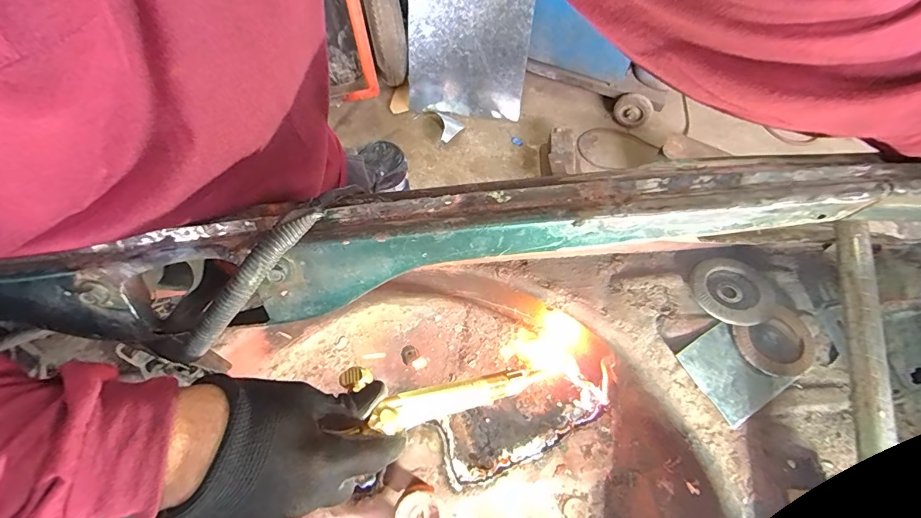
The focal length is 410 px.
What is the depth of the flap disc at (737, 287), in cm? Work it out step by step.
Edges: (691, 293), (775, 293)
Real span ≈ 9.6 cm
Span in pixels = 775 − 691 = 84 px
Distance from the camera = focal length × real span / span in pixels = 410 × 9.6 / 84 = 46.9 cm
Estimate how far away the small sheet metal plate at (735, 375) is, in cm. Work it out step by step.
Edges: (704, 332), (765, 404)
Real span ≈ 10.3 cm
Span in pixels = √((765 − 704)² + (404 − 332)²) = 94 px
Distance from the camera = focal length × real span / span in pixels = 410 × 10.3 / 94 = 44.9 cm
